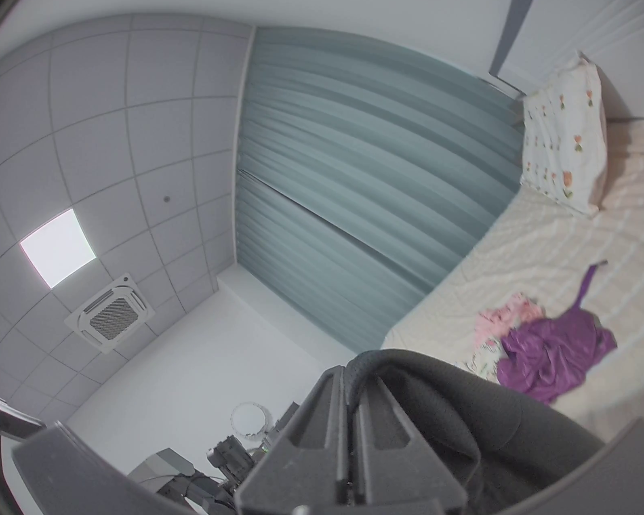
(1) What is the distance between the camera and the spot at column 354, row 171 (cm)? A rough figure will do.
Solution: about 164 centimetres
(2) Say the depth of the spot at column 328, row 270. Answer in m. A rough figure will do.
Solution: about 2.41 metres
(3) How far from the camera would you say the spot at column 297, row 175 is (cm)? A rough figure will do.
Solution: about 200 centimetres
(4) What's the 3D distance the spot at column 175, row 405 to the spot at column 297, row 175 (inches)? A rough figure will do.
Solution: about 132 inches
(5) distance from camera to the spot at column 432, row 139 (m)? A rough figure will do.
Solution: about 1.19 metres
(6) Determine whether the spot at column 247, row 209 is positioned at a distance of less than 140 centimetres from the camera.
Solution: no
